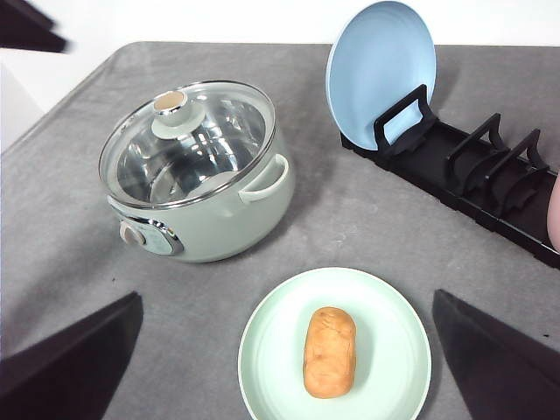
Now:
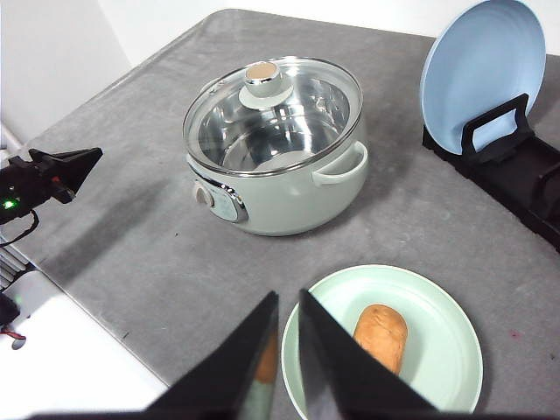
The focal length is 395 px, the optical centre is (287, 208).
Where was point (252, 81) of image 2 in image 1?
[162, 112]
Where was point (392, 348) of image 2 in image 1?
[343, 347]
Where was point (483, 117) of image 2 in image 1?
[390, 112]
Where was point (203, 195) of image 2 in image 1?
[132, 234]
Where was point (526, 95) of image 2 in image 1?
[424, 86]
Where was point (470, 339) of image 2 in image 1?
[414, 322]
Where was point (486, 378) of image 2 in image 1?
[435, 355]
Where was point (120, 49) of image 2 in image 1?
[29, 98]
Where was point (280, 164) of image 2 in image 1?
[208, 188]
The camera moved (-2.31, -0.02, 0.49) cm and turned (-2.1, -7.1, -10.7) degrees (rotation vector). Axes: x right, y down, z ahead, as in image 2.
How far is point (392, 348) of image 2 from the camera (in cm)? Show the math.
In image 1: (343, 347)
Lens distortion: small
With the camera's turn undone = (343, 347) rotated by (2.1, 7.1, 10.7) degrees = (367, 346)
Disparity in x = 367 - 392 = -25 px
Pixels from centre = 367 - 287 = 80 px
Depth = (focal length * move right - pixels from centre * move ahead) / disparity = (395 * (-2.31) - 80 * 0.49) / (-25) = (-912.45 - 39.2) / (-25) = -951.65 / (-25) = 38.1 cm
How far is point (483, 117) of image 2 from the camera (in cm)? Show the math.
In image 1: (390, 112)
Lens distortion: small
With the camera's turn undone = (390, 112) rotated by (2.1, 7.1, 10.7) degrees = (464, 119)
Disparity in x = 464 - 483 = -19 px
Pixels from centre = 464 - 287 = 177 px
Depth = (focal length * move right - pixels from centre * move ahead) / disparity = (395 * (-2.31) - 177 * 0.49) / (-19) = (-912.45 - 86.73) / (-19) = -999.18 / (-19) = 52.6 cm
